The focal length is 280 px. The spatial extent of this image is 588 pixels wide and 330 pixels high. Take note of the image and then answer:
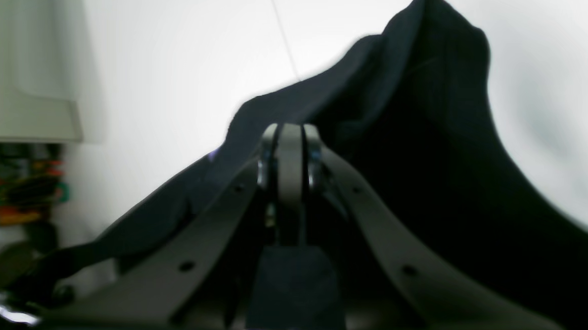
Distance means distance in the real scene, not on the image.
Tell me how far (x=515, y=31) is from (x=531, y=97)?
42 mm

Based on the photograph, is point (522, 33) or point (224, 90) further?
point (224, 90)

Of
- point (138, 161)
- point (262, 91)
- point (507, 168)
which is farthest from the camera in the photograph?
point (138, 161)

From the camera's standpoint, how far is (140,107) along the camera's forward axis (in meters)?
0.463

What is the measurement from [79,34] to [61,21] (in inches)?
3.44

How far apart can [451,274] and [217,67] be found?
33.7 cm

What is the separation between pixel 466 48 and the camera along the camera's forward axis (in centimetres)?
16.9

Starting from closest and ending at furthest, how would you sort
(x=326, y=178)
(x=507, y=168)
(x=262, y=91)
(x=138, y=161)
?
(x=326, y=178)
(x=507, y=168)
(x=262, y=91)
(x=138, y=161)

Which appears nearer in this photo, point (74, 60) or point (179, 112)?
point (179, 112)

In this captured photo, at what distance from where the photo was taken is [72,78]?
0.656 metres

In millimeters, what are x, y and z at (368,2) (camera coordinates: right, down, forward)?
(59, -129, 221)

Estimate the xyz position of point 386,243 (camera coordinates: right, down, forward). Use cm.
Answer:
(2.1, 1.8, 6.4)

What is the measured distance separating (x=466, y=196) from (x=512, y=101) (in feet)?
0.215

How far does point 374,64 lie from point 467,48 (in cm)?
5.5

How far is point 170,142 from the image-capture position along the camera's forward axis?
41.0cm

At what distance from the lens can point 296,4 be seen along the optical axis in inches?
10.37

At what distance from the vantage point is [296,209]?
0.310 ft

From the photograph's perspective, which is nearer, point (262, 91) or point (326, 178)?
point (326, 178)

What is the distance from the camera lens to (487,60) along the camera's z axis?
0.551ft

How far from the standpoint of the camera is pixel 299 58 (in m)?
0.263

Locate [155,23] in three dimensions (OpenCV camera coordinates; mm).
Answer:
(-208, -213, 421)

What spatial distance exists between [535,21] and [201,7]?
0.341 meters

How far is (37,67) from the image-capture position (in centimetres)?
61.4
